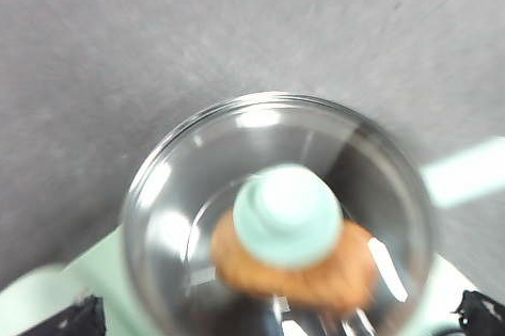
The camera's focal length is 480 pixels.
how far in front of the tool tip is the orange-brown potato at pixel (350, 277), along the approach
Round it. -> 10 centimeters
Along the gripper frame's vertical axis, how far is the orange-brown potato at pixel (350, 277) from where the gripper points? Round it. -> 5 centimeters down
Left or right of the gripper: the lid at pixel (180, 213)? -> left
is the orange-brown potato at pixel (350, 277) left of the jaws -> no
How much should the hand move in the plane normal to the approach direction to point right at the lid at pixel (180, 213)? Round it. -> 6 centimeters left, then 3 centimeters down
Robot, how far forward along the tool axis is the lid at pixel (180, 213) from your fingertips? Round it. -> 13 centimeters
